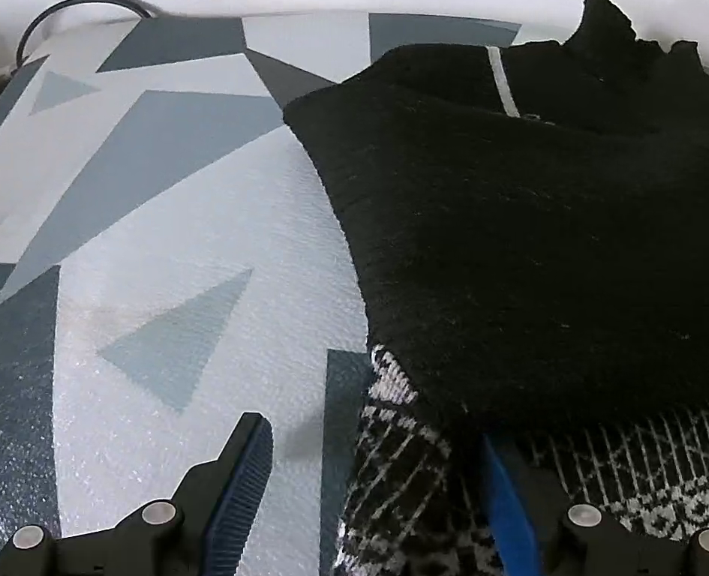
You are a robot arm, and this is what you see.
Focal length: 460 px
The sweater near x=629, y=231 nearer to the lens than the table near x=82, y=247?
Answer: yep
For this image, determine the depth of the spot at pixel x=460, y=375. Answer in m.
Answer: 0.106m
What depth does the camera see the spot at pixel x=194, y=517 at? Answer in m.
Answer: 0.075m
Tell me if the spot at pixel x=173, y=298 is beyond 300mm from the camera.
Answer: nope
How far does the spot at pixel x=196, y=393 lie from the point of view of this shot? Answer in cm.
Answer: 14.0cm
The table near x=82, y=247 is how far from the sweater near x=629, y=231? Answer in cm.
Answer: 20.8cm
